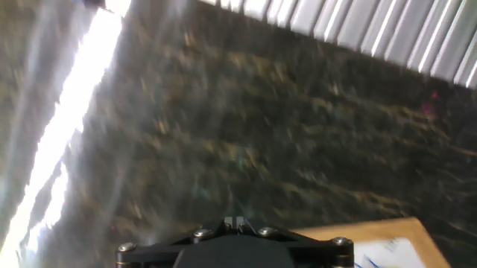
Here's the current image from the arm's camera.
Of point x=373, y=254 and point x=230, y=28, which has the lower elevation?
point x=230, y=28
